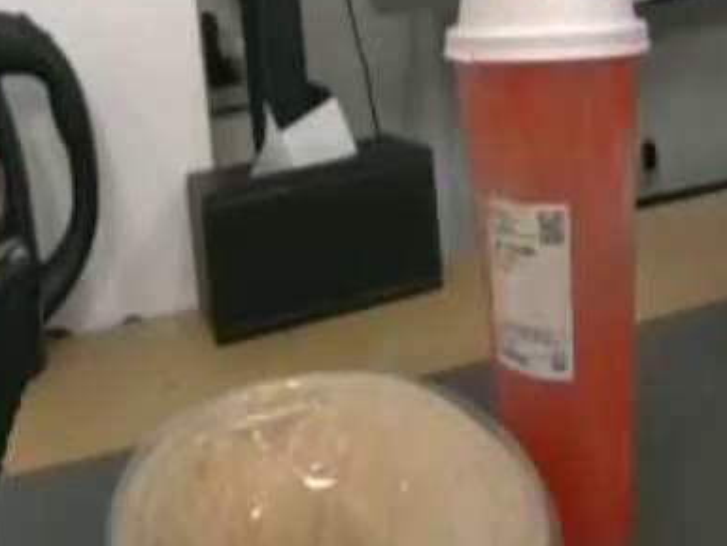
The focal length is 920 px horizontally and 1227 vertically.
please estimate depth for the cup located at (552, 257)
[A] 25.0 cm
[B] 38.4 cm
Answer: [B] 38.4 cm
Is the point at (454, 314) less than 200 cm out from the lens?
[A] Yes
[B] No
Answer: [A] Yes
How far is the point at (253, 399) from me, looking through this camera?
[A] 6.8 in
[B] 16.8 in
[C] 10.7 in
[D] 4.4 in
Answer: [B] 16.8 in
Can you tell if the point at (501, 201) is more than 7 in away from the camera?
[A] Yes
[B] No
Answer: [A] Yes
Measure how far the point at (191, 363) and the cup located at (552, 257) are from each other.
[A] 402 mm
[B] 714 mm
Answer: [A] 402 mm
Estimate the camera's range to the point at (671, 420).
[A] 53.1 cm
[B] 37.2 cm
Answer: [A] 53.1 cm
